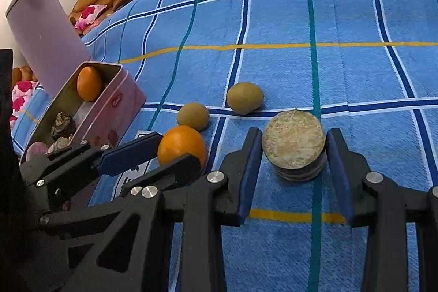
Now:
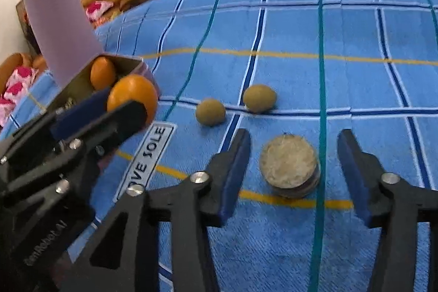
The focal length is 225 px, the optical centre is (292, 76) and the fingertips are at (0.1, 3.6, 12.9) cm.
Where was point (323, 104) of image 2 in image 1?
[316, 99]
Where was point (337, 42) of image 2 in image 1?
[330, 27]
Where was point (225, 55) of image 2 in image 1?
[208, 51]
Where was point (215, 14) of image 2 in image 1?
[197, 8]
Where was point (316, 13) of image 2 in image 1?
out of view
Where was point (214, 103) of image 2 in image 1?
[196, 106]
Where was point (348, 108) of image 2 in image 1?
[345, 103]
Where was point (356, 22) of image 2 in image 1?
[350, 3]
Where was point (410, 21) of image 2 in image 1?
out of view
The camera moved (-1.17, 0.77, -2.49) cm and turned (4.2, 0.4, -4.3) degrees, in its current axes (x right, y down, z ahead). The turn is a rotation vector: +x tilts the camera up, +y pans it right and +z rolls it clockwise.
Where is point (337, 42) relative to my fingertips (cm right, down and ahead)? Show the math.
Match in image 1: (330, 27)
Lens distortion: small
With the camera's turn undone = (330, 27) rotated by (-4.2, -0.4, 4.3) degrees = (331, 47)
Shift in x = 331 - 337 = -6 px, too small to triangulate
Estimated depth ≈ 26.3 cm
Right of the camera = (x - centre x) · depth / focal length = (337 - 292) · 26.3 / 225 = 5.3 cm
Down from the camera = (y - centre y) · depth / focal length = (42 - 76) · 26.3 / 225 = -4.0 cm
From the fingertips = (right, down, depth) - fingertips = (5.3, -4.0, 26.3) - (0.1, 3.6, 12.9) = (5.2, -7.6, 13.4) cm
Between the fingers? no
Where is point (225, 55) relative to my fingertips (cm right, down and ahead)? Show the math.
Match in image 1: (208, 51)
Lens distortion: too large to triangulate
Estimated depth ≈ 26.5 cm
Right of the camera ≈ -8.2 cm
Down from the camera ≈ -2.5 cm
From the fingertips = (right, down, depth) - fingertips = (-8.2, -2.5, 26.5) - (0.1, 3.6, 12.9) = (-8.3, -6.1, 13.6) cm
Between the fingers? no
